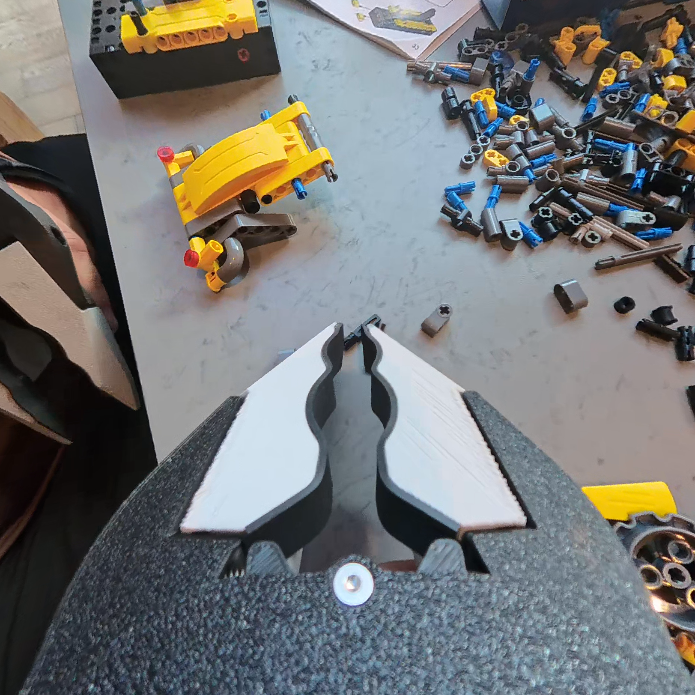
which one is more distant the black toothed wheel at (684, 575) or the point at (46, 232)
The point at (46, 232)

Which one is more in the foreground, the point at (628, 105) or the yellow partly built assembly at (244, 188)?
The yellow partly built assembly at (244, 188)

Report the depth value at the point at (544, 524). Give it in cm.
6.2 centimeters

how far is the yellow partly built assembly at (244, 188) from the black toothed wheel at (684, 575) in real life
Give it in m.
0.232 meters

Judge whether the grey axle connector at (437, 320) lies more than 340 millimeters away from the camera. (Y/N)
N

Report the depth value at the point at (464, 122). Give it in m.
0.208 meters

